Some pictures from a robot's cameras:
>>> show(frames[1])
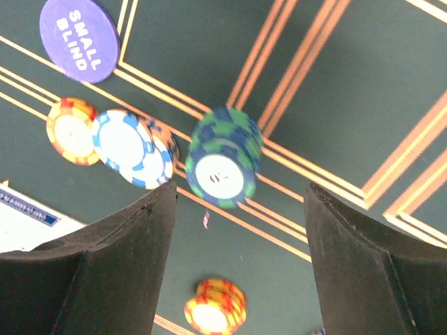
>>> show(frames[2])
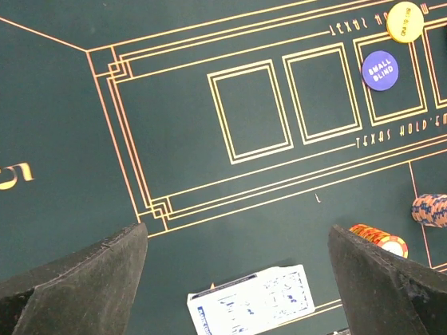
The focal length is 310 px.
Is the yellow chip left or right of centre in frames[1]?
left
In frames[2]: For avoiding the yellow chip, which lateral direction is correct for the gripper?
left
